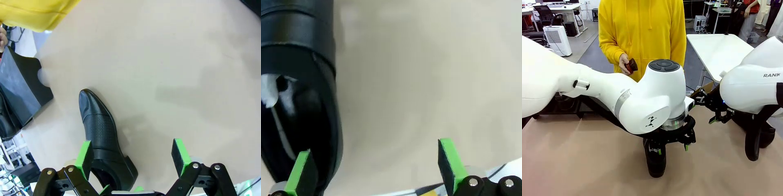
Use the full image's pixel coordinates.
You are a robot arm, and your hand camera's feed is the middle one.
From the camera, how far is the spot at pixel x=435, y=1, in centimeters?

I'd say 21.6 cm.

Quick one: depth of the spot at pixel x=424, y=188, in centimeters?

The camera is 48.7 cm from the spot at pixel x=424, y=188.

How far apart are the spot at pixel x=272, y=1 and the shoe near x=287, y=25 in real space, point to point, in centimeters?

roughly 2.4 cm

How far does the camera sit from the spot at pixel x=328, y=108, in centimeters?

Roughly 13.8 cm from the viewpoint.

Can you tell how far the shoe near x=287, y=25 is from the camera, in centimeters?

Looks like 11.9 cm.

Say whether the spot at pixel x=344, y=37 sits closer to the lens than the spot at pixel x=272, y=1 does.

No.

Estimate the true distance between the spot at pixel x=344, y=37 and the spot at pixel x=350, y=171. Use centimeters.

That's roughly 16.1 cm.

